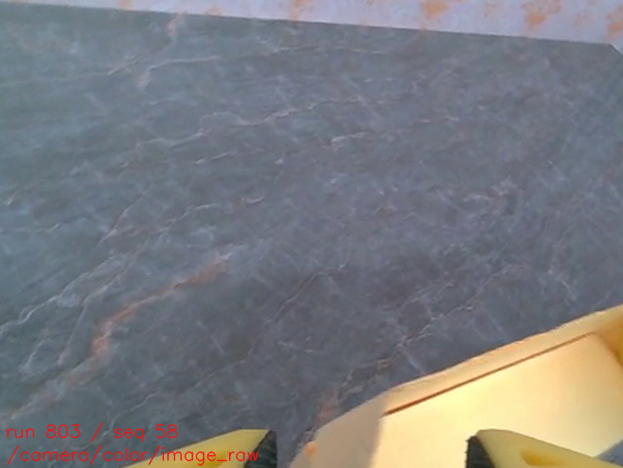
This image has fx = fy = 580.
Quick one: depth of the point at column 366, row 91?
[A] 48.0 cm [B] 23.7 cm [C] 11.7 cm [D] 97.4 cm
A
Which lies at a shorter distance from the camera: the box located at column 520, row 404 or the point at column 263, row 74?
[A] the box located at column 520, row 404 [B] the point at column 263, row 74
A
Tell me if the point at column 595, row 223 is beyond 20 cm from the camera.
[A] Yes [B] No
A
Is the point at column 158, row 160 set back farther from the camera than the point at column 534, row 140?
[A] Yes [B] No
B
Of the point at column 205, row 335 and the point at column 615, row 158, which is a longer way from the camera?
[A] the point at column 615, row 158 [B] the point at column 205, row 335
A
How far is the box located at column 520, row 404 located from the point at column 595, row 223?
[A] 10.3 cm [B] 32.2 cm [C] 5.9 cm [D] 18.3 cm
B
